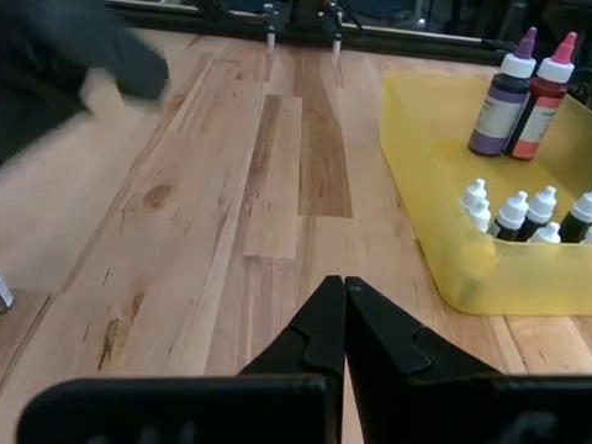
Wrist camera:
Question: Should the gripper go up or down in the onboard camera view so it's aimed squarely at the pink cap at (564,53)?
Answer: up

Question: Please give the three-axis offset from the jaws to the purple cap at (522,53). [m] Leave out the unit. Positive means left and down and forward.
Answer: -0.186, -0.074, 0.295

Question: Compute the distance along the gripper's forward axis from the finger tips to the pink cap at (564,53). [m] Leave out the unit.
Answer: 0.302

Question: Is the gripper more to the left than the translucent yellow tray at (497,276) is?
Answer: Yes

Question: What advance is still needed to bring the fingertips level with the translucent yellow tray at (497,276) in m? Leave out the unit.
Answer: 0.106

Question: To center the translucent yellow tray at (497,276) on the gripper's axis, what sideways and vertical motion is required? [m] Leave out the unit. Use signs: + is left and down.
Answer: -0.099, 0.052

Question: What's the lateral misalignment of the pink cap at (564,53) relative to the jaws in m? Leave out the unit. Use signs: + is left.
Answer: -0.229

